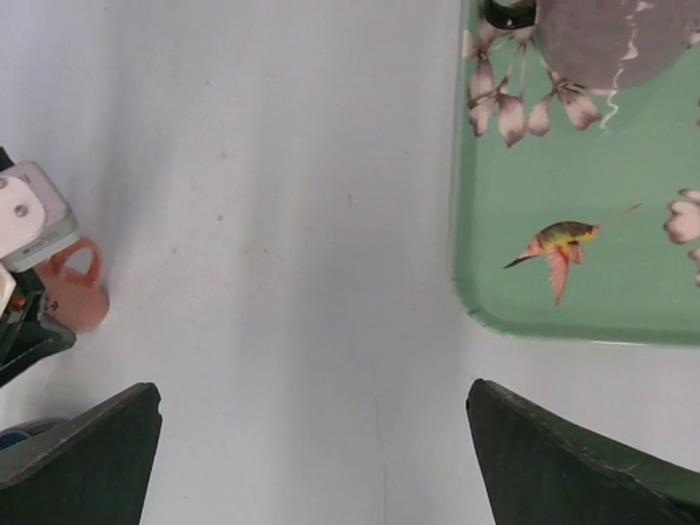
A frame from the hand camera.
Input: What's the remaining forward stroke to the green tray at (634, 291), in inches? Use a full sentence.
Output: Projected onto the approach axis, the distance from the fingertips to the green tray at (634, 291) comes to 5.5in.
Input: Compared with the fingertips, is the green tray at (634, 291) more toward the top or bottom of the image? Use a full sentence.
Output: The green tray at (634, 291) is nearer the top of the image than the fingertips.
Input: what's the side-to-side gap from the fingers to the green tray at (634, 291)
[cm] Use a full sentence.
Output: The horizontal offset in the image from the tool tip to the green tray at (634, 291) is 19.2cm right.
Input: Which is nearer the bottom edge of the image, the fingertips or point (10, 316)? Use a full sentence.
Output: The fingertips are closer to the bottom edge than point (10, 316).
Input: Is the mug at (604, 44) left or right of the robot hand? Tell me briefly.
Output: The mug at (604, 44) is positioned to the gripper's right.
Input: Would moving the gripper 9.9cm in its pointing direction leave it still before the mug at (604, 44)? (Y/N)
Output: Y
